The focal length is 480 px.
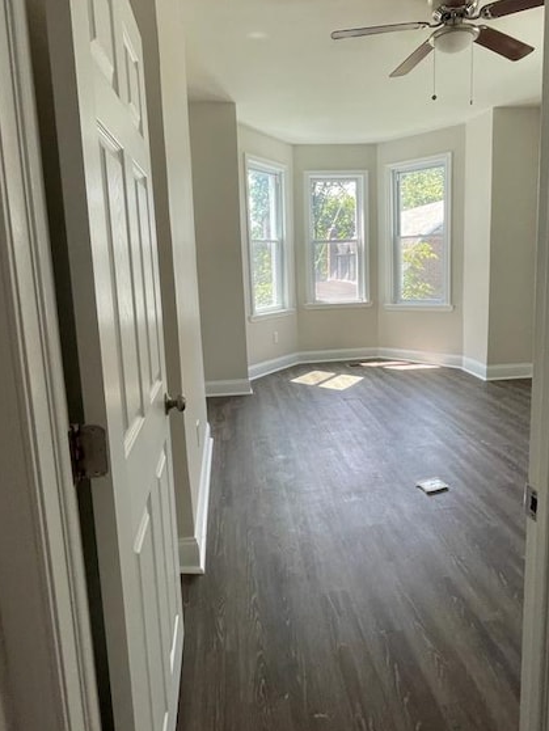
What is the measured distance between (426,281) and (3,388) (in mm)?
5530

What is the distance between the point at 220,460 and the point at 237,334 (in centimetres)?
155

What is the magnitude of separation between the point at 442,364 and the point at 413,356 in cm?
37

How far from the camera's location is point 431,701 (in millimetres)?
1622

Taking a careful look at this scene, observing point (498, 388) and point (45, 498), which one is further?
point (498, 388)

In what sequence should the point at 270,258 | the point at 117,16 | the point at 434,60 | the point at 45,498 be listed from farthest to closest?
the point at 270,258
the point at 434,60
the point at 117,16
the point at 45,498

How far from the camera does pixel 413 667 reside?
1.74m

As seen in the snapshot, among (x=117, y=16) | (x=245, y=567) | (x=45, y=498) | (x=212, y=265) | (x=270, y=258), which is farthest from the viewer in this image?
(x=270, y=258)

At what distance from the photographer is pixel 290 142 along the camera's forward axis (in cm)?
536

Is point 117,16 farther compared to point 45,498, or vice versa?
point 117,16

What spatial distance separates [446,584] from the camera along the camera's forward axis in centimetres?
213

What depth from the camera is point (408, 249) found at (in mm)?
5673

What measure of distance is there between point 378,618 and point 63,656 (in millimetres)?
1492

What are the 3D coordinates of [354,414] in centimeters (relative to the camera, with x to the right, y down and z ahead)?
(70, 40, 425)

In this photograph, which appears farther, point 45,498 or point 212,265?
point 212,265

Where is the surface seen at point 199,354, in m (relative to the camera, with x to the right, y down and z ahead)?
(-0.46, -0.09, 2.98)

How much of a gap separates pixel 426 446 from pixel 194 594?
2.07 m

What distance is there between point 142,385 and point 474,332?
470 cm

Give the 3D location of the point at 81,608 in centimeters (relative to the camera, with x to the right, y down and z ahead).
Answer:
(-31, 39, 82)

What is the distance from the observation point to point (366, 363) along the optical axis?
597 centimetres

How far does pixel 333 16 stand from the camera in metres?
2.52

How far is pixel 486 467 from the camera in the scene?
10.5ft

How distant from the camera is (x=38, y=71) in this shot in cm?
76
